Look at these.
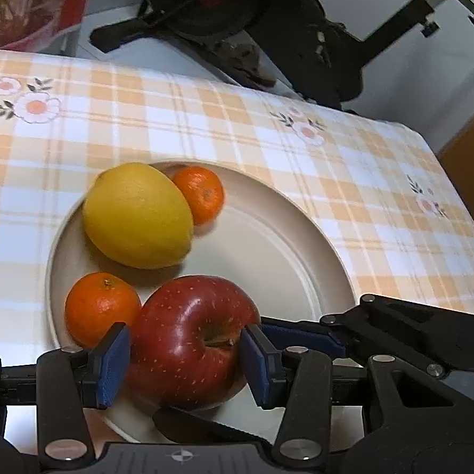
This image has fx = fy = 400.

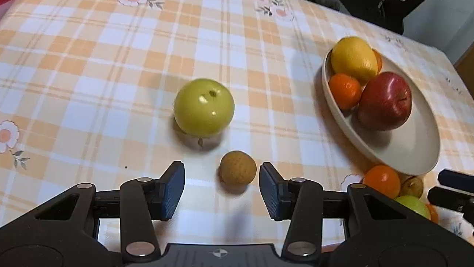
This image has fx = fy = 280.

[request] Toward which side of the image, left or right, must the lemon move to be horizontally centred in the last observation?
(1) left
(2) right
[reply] (1)
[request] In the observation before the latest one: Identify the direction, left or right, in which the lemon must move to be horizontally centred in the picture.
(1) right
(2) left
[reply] (1)
